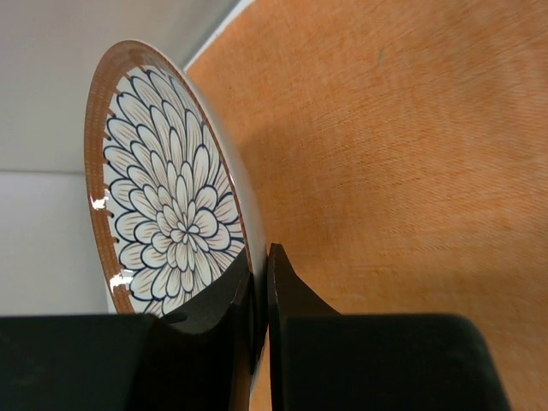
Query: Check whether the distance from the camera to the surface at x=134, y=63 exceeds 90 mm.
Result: Yep.
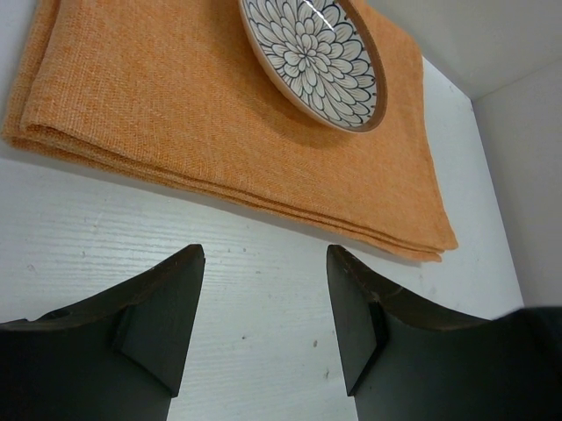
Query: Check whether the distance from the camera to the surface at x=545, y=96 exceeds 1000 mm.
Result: Nope.
